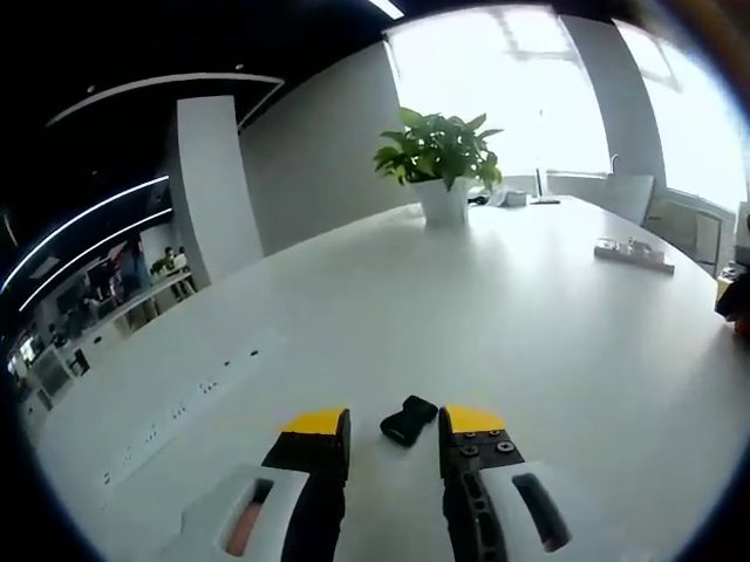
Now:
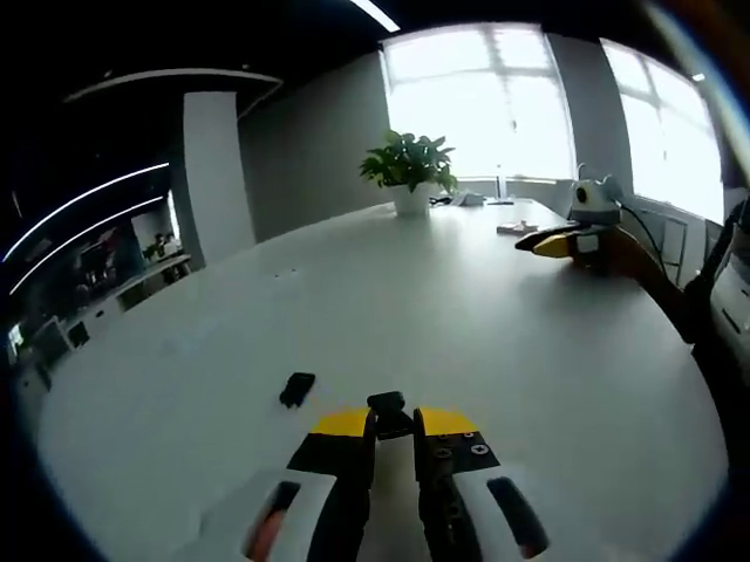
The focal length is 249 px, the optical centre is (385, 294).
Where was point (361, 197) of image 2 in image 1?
[377, 200]
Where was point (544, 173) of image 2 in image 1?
[576, 166]
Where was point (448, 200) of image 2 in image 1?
[482, 200]
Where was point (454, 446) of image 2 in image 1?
on the gripper
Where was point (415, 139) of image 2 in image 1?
[444, 121]
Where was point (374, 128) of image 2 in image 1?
[385, 124]
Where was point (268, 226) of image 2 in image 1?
[277, 238]
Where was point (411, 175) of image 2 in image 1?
[445, 166]
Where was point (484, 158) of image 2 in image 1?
[510, 151]
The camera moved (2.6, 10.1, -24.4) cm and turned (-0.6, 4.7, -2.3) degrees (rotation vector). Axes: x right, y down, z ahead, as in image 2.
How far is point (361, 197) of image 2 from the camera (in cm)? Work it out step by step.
Match in image 1: (377, 200)
Lens distortion: small
Corrected for the turn = (377, 200) rotated by (0.6, -4.7, 2.3) degrees = (360, 196)
Disparity in x = 360 - 361 = -1 px, too small to triangulate
Estimated depth ≈ 250.8 cm
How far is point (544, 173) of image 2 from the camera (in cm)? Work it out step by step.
Match in image 1: (576, 166)
Lens distortion: too large to triangulate
Estimated depth ≈ 168.8 cm
